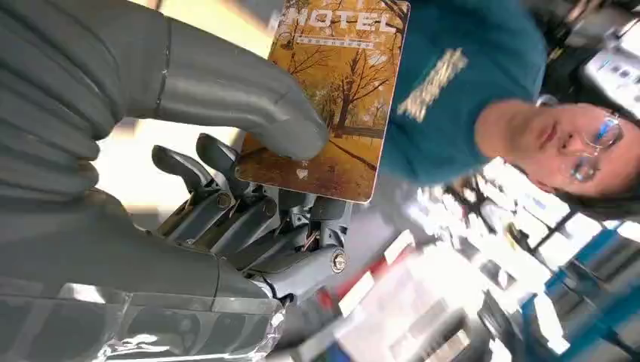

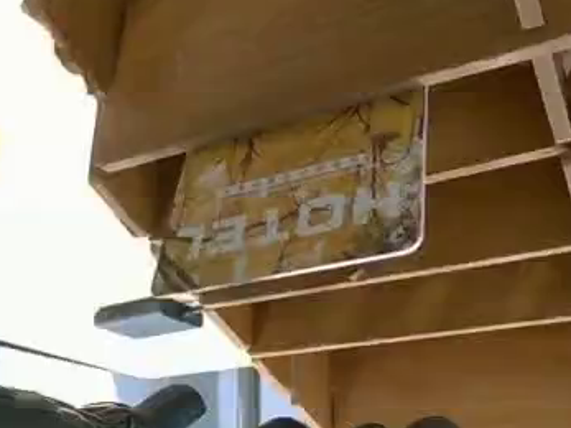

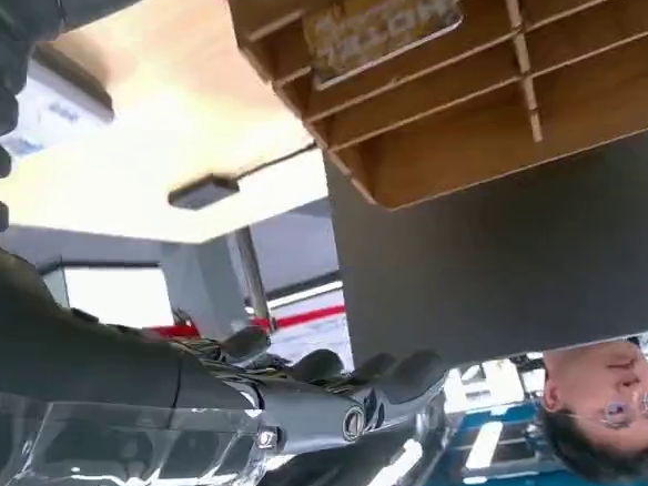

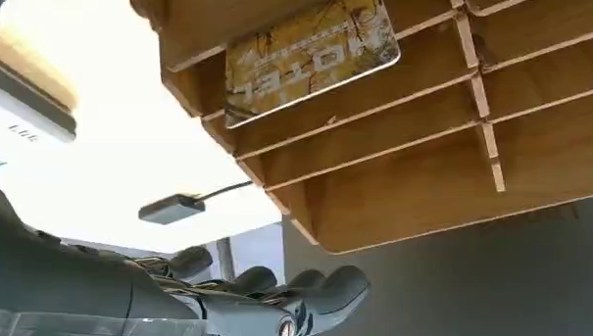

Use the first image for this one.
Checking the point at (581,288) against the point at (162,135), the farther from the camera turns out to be the point at (581,288).
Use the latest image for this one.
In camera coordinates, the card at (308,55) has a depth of 0.13 metres.
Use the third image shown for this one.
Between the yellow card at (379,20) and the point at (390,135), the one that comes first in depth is the yellow card at (379,20).
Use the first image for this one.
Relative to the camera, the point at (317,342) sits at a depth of 1.22 metres.
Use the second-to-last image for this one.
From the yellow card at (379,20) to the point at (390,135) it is 0.13 metres.
